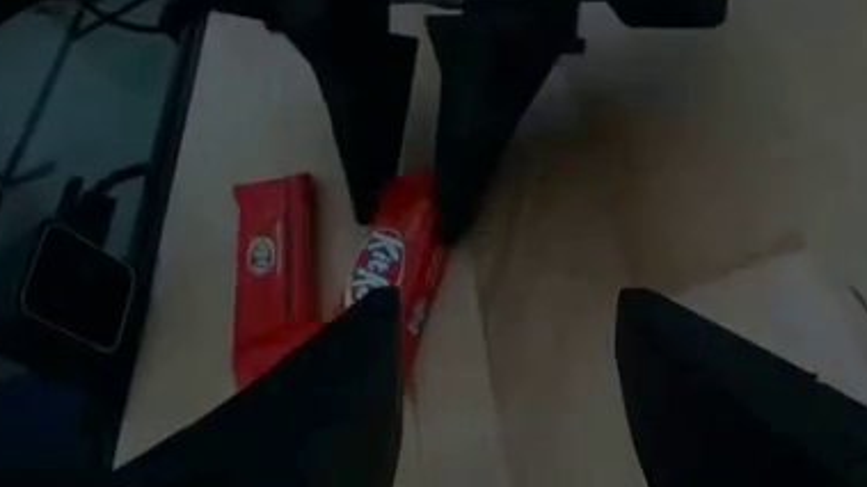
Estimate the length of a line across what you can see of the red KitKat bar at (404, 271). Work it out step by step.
Physical size ≈ 2.9 cm
Edges: (357, 256), (438, 282)
Apparent size = √((438 - 357)² + (282 - 256)²) = 85 px
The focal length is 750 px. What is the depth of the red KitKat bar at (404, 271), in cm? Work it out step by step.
Distance from the camera = focal length · physical size / apparent size = 750 · 2.9 / 85 = 25.6 cm
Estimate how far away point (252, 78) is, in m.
0.383
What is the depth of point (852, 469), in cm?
5.8
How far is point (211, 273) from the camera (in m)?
0.302
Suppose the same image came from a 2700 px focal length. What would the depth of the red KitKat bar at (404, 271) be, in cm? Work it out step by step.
Distance from the camera = focal length · physical size / apparent size = 2700 · 2.9 / 85 = 92.1 cm
